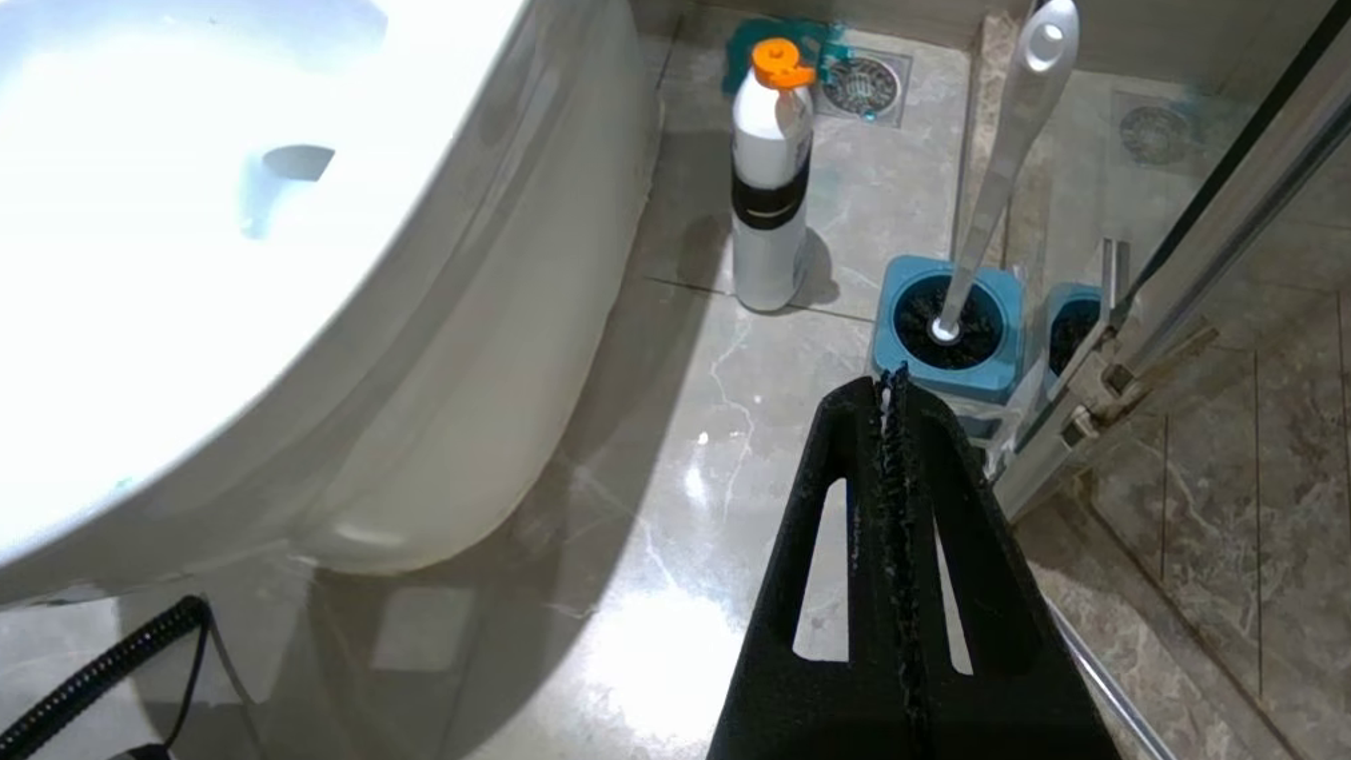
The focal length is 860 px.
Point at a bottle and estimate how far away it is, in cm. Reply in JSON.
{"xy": [770, 106], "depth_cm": 60.0}
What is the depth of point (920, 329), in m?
0.618
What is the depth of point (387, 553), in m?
0.629
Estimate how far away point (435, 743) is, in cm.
65.0
